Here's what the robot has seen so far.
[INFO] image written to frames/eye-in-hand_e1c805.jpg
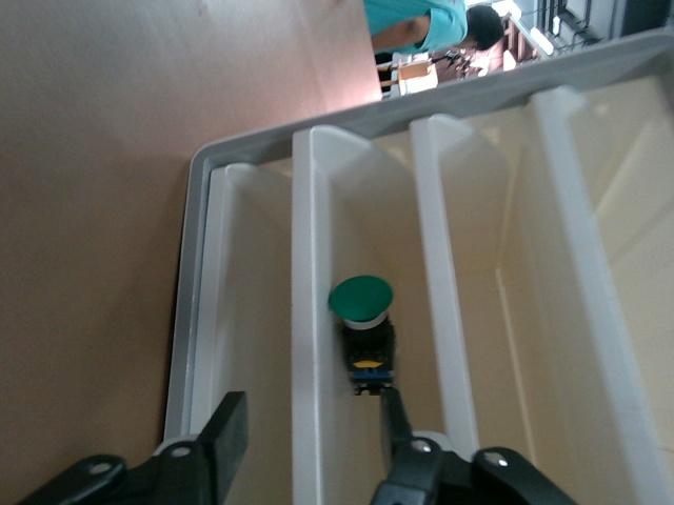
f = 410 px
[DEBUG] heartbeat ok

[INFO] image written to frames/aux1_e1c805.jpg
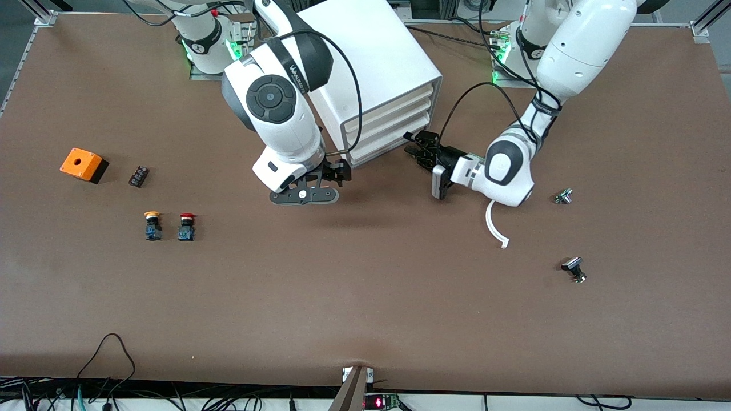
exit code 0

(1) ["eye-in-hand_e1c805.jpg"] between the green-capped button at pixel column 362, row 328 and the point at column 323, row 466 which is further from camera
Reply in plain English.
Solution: Of the green-capped button at pixel column 362, row 328 and the point at column 323, row 466, the one farther from the camera is the green-capped button at pixel column 362, row 328.
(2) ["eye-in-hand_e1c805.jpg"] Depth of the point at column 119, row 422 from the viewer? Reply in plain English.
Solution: The point at column 119, row 422 sits 191 mm from the camera.
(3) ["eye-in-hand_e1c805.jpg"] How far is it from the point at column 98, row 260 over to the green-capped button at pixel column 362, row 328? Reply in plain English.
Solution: Measured point to point, the point at column 98, row 260 and the green-capped button at pixel column 362, row 328 are 140 mm apart.
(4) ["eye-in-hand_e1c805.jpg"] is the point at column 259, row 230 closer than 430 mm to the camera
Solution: Yes.
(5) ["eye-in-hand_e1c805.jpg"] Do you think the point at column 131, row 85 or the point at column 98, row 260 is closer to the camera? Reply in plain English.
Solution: Between the point at column 131, row 85 and the point at column 98, row 260, the one closer to the camera is the point at column 98, row 260.
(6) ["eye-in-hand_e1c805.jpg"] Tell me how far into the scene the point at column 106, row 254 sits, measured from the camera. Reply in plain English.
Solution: The range from the camera to the point at column 106, row 254 is 197 mm.
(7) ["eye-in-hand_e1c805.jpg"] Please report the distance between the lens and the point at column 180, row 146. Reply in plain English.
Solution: The depth of the point at column 180, row 146 is 264 mm.
